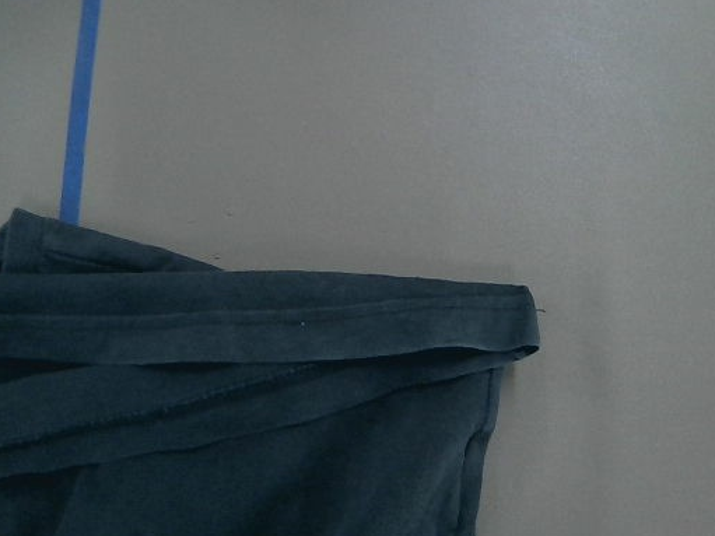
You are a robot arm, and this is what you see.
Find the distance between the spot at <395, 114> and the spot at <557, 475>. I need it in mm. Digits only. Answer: 175
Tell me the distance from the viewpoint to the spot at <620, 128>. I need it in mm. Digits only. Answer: 289
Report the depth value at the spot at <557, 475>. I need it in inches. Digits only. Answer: 10.8
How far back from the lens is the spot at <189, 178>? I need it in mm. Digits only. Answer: 308
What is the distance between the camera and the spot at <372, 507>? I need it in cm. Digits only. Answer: 26.7
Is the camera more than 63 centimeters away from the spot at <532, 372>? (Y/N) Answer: N
